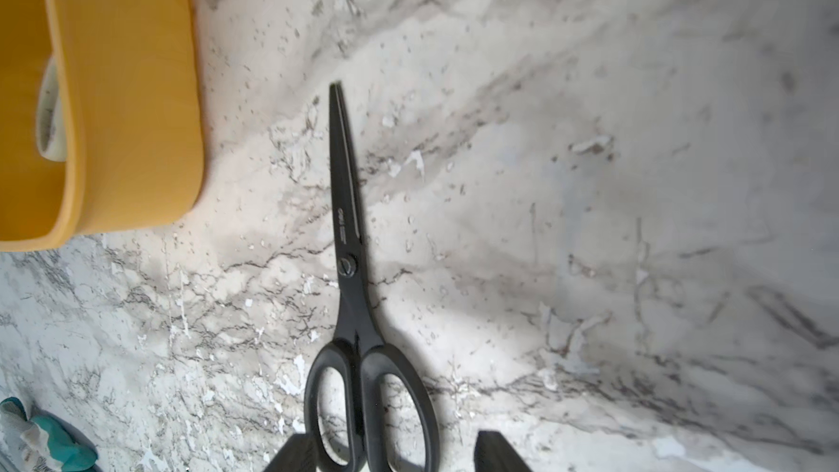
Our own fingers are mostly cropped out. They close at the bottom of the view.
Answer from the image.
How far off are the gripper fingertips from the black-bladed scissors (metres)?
0.061 m.
